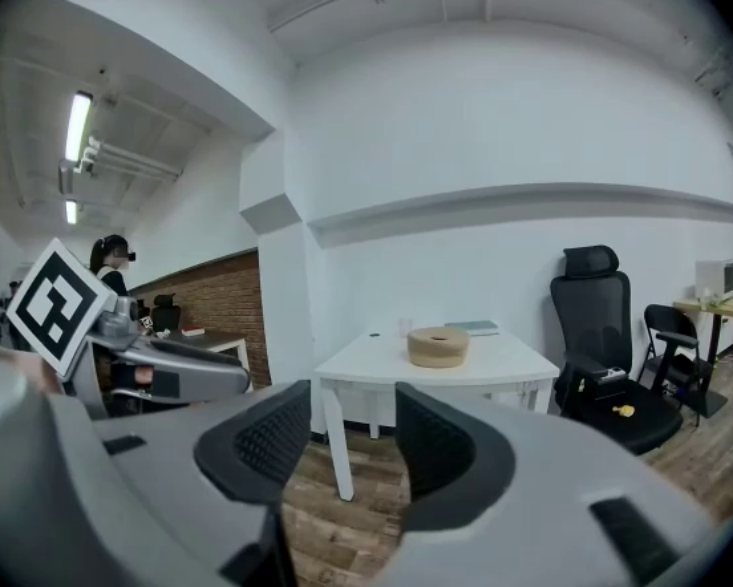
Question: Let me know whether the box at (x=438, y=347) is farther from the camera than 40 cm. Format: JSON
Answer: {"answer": true}

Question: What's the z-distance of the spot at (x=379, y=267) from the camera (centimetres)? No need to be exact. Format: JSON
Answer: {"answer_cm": 122}

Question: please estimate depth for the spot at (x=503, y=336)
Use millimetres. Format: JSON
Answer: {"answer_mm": 845}

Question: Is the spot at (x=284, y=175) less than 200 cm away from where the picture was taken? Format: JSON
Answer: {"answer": true}

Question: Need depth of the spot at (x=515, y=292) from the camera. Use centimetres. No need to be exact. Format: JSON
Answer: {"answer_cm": 98}

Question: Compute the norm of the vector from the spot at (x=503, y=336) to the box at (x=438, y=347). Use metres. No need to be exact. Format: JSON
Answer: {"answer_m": 0.46}

